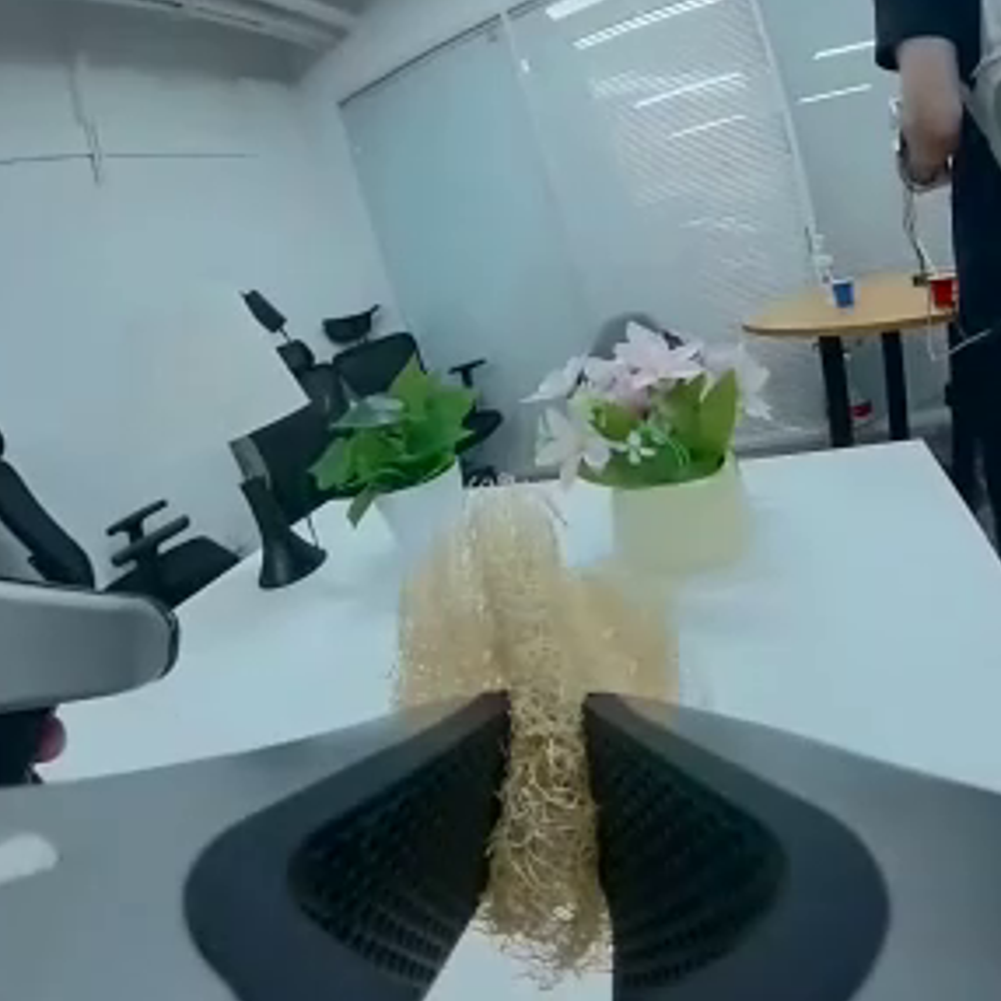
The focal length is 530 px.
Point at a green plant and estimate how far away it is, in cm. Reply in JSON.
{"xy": [400, 439], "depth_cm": 54.4}
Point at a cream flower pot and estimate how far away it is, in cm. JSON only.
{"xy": [694, 526], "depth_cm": 41.3}
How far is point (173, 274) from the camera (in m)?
1.854
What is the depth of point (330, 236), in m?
2.620
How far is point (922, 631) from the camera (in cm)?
28.1
